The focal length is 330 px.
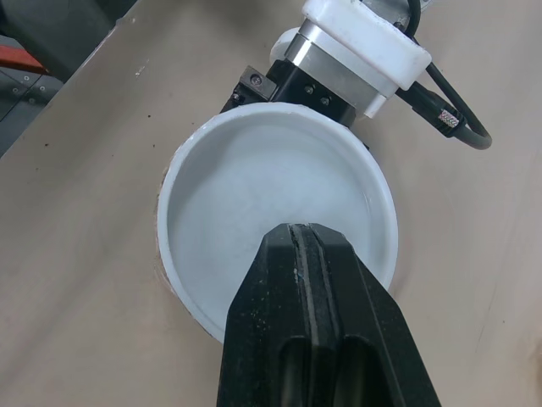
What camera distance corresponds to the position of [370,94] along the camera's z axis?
0.139 meters

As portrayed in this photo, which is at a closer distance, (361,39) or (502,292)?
(361,39)

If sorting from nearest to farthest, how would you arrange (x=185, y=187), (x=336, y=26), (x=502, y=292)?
(x=185, y=187) < (x=336, y=26) < (x=502, y=292)

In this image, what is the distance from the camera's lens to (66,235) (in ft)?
0.581

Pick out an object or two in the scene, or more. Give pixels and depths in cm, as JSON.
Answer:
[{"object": "white lid", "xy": [246, 195], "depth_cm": 10.6}]

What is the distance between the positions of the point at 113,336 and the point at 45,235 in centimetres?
6.5

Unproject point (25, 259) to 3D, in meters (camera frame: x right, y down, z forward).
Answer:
(-0.127, 0.029, 0.170)

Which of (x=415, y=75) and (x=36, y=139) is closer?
(x=415, y=75)

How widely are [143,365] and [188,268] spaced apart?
0.401 feet

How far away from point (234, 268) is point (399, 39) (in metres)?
0.103

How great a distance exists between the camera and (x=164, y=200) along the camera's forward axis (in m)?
0.089

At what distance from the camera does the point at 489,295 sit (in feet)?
0.941

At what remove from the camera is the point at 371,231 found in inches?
4.20

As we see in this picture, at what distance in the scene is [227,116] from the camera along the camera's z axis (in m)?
0.093

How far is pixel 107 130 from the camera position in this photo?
7.51 inches

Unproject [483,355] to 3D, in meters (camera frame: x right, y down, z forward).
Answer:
(0.182, 0.131, 0.280)

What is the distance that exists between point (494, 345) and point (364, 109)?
0.266m

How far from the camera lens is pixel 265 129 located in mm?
101
